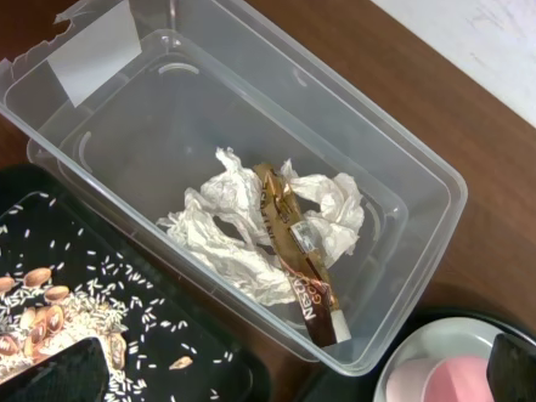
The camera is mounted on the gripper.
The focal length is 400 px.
How far left or right of the fingertips is the black tray @ (x=21, y=199), in mm?
Answer: left 234
Question for the scene: gripper goes 430 millimeters ahead in its facing direction — is the black tray @ (x=21, y=199) still beyond it? Return a boolean.
Answer: False
